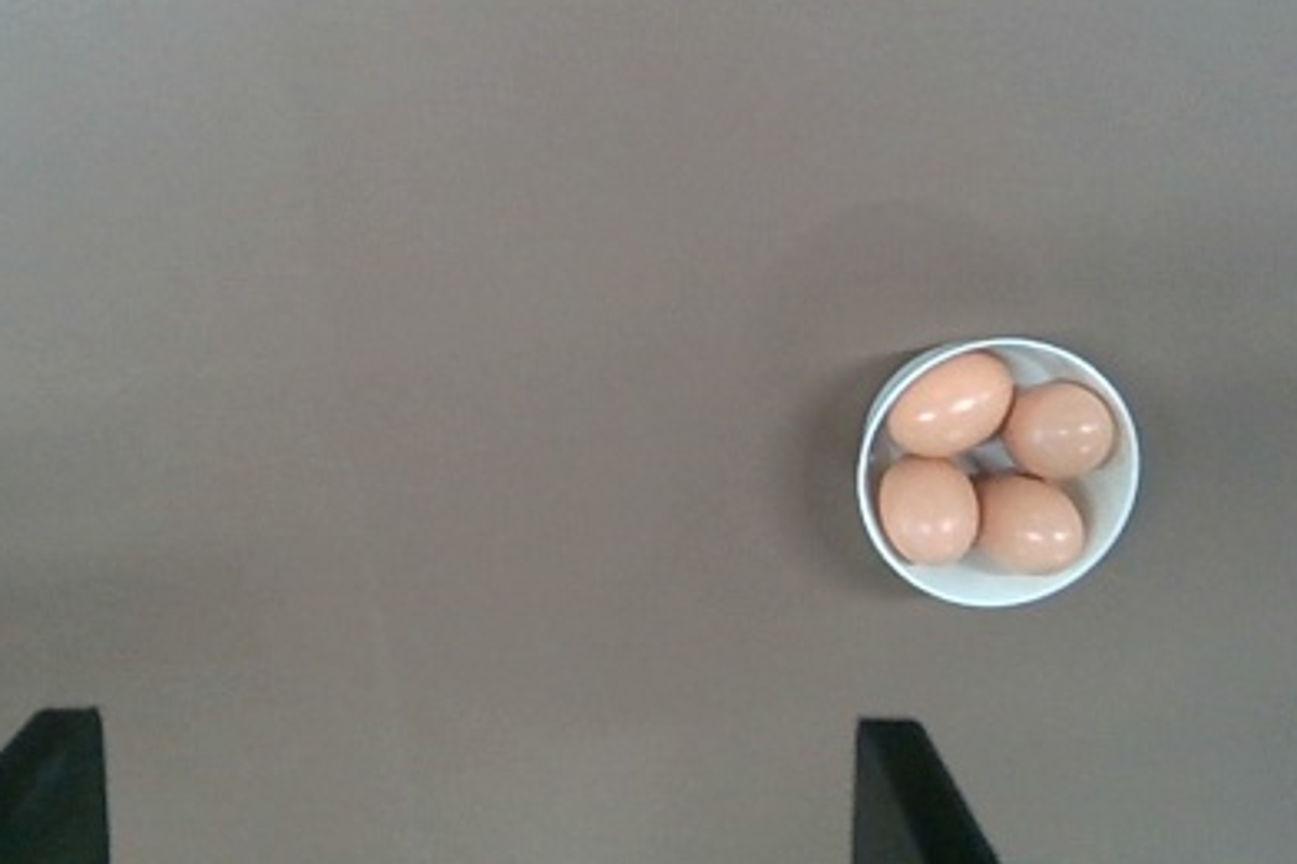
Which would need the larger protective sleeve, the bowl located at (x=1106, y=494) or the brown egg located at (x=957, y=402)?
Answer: the bowl
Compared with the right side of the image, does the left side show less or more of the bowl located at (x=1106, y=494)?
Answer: less
